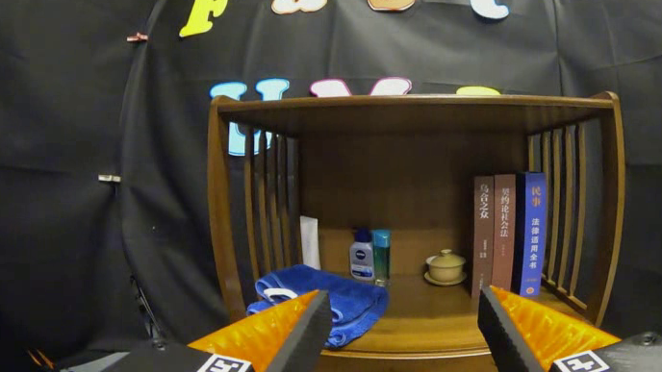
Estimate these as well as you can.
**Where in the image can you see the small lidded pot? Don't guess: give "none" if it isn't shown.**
(445, 266)

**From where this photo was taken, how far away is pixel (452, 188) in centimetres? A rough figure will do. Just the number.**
65

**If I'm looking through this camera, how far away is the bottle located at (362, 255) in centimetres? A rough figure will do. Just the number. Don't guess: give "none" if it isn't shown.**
66

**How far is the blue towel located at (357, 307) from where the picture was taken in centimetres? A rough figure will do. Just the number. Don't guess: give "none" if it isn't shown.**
44

